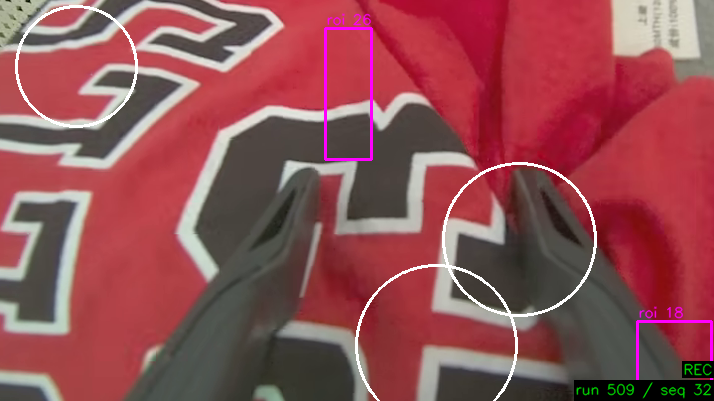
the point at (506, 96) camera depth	3.9 inches.
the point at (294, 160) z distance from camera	3.8 inches.
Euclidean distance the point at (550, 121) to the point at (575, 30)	0.8 inches.
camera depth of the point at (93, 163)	3.9 inches.
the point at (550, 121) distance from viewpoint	3.8 inches.
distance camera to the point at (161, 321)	3.5 inches.
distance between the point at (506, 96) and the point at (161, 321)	3.1 inches.
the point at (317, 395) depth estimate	3.2 inches.
